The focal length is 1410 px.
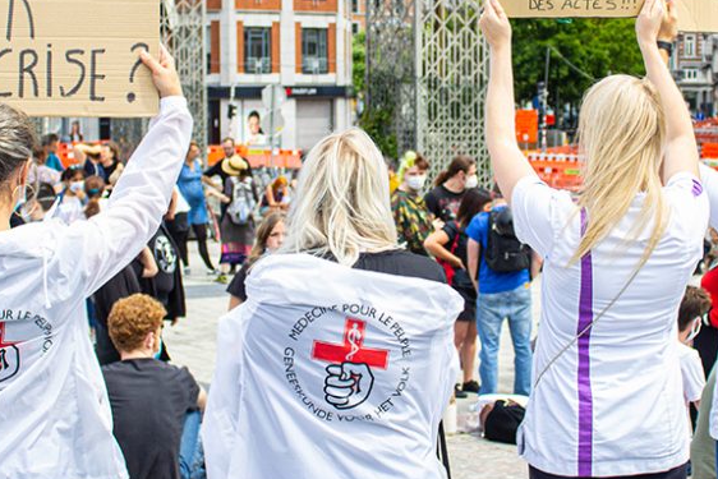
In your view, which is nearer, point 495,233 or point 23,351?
point 23,351

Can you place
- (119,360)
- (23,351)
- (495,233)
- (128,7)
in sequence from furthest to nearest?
(495,233) > (119,360) > (128,7) > (23,351)

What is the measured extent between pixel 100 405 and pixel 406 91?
1923 centimetres

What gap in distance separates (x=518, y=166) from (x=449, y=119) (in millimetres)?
18847

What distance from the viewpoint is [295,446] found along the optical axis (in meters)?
3.59

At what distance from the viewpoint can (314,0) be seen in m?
64.0

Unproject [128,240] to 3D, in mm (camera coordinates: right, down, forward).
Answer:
(-591, 3, 3639)

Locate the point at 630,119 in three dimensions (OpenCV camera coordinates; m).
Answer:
(0.73, -0.32, 3.78)

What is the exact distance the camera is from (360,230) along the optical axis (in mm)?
3641

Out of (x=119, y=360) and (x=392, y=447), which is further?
(x=119, y=360)

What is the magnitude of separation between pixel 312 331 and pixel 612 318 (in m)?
0.82

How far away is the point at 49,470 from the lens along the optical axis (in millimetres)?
3507

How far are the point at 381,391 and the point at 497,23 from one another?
1303mm

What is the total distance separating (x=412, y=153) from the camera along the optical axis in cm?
1558

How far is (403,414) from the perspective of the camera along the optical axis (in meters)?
3.61

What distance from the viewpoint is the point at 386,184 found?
12.2 ft

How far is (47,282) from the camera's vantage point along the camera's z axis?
3483 millimetres

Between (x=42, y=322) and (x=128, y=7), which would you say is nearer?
(x=42, y=322)

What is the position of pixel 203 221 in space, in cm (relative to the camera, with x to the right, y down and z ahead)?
(-197, -23, 1796)

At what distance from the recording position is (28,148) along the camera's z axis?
359cm

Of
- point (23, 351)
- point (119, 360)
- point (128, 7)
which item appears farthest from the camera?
point (119, 360)

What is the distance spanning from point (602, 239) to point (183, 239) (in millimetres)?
10837

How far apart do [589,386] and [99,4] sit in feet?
7.08
